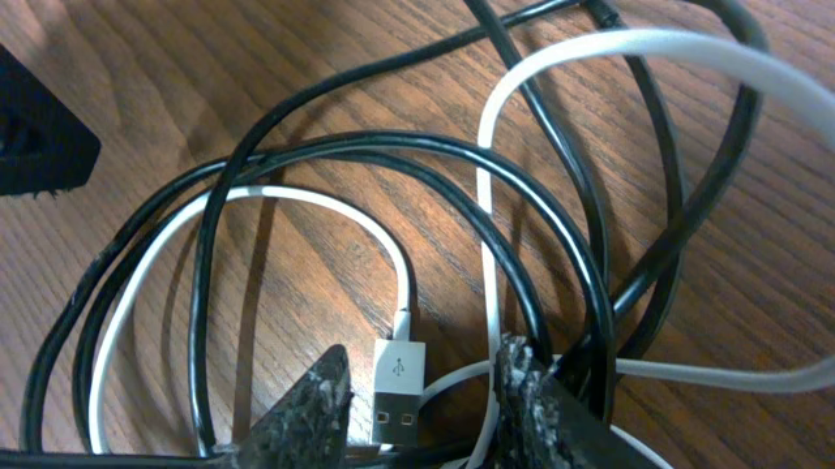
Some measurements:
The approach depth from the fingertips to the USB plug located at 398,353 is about 1.4 cm.
